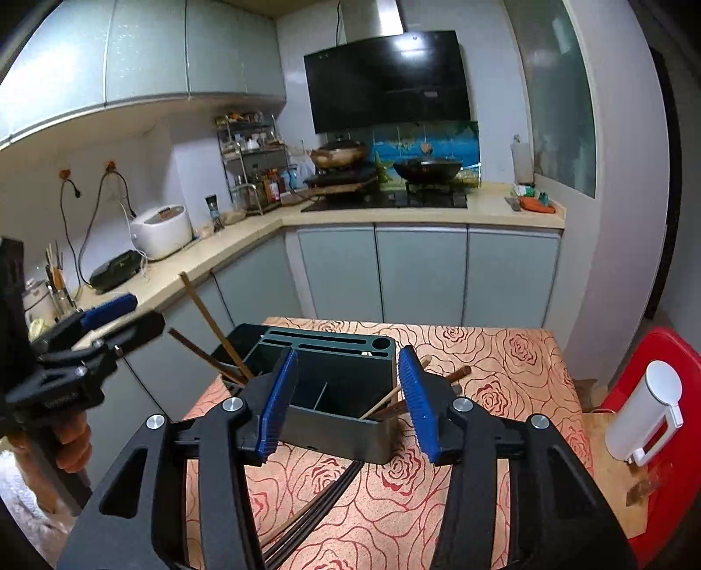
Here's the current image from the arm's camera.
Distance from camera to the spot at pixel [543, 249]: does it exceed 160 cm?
No.

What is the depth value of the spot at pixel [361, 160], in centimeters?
I'd say 118.2 cm.

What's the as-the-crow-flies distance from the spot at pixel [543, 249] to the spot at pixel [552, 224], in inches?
The distance is about 4.0 in.

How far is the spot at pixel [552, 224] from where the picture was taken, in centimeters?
Its depth is about 75.0 cm.

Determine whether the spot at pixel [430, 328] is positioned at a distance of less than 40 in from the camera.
Yes.

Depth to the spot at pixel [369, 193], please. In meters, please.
That's 1.323 m.

